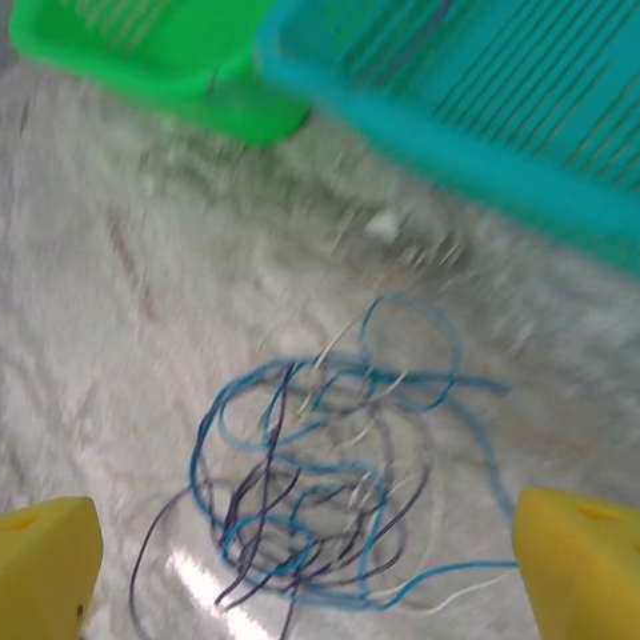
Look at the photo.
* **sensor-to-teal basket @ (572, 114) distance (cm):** 29.5
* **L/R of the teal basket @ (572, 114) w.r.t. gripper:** right
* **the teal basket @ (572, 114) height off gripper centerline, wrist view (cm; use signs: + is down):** -5.3
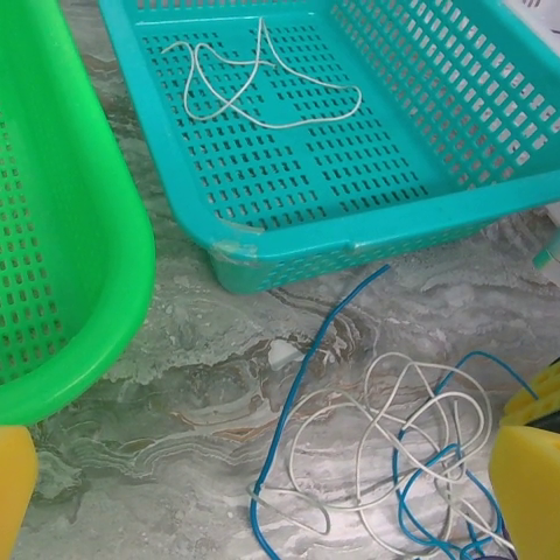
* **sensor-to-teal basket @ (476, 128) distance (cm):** 32.7
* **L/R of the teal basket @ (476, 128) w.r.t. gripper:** right
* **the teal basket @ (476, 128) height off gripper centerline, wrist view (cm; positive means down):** -2.9
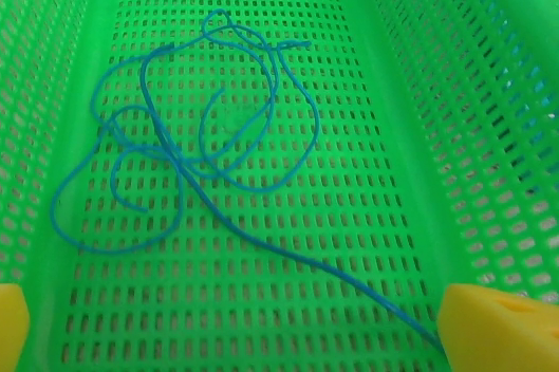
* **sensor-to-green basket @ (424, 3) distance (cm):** 24.5
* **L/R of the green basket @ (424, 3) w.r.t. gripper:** right
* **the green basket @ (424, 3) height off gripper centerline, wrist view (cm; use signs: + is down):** -4.6
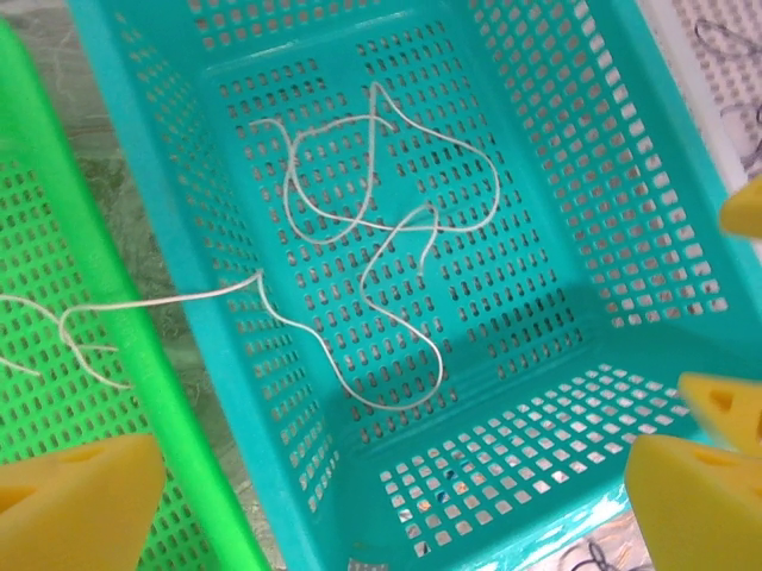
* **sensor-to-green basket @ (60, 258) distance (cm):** 27.5
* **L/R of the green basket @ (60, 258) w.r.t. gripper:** left
